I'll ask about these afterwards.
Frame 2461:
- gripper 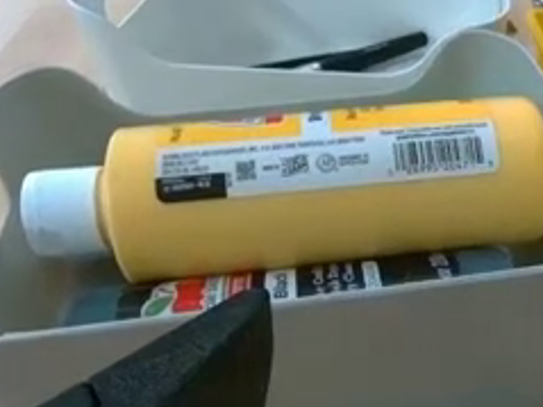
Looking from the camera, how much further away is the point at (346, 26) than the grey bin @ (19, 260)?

18.3 centimetres.

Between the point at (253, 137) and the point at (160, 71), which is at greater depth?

The point at (160, 71).

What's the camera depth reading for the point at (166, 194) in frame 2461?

22.6 centimetres.

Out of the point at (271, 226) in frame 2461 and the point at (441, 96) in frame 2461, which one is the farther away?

The point at (441, 96) in frame 2461.

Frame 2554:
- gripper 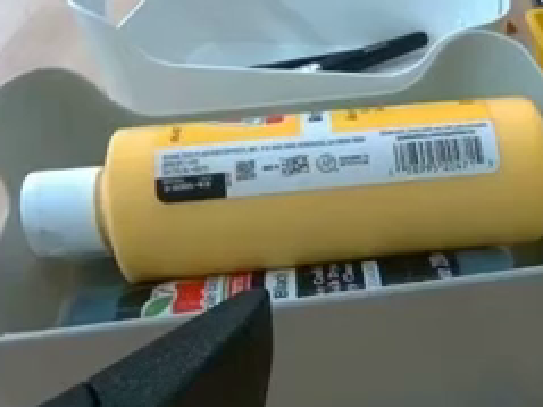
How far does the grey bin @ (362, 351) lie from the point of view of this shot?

19.5 centimetres.

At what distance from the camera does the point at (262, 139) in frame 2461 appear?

22.9 centimetres.

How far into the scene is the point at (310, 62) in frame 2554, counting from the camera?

43.1 centimetres.

